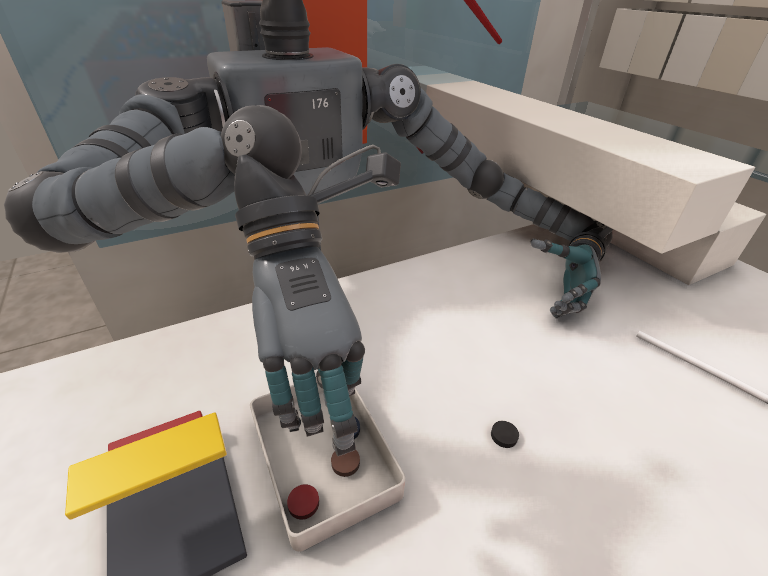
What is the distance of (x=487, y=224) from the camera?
209.7 centimetres

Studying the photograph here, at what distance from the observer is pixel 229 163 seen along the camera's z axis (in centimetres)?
31.7

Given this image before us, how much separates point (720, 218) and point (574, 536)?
1.943 feet

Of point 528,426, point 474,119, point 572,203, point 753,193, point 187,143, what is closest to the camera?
point 187,143

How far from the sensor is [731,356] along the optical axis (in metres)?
0.655

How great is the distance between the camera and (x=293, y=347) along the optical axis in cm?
29.4

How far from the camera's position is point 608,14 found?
68.29 inches

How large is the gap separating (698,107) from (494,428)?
2012 mm

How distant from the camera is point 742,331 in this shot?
703mm

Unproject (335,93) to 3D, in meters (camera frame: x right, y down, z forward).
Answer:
(-0.078, -0.313, 0.662)

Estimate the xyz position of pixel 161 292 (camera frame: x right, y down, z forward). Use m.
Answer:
(-0.793, 0.016, 1.466)

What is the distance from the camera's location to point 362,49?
0.933 metres

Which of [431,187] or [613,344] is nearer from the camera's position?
[613,344]

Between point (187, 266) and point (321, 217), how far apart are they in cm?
51.7

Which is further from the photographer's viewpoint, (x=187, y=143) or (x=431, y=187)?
(x=431, y=187)

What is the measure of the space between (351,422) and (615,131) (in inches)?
30.93

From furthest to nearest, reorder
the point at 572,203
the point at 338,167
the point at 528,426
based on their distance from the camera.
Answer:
1. the point at 572,203
2. the point at 338,167
3. the point at 528,426

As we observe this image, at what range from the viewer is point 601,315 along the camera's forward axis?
728 millimetres

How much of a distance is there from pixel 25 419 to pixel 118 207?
1.259ft

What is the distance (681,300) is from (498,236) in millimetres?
369

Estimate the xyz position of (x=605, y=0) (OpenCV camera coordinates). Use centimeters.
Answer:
(90.9, -118.0, 168.8)

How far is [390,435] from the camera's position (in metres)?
0.527

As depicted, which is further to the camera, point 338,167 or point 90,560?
point 338,167
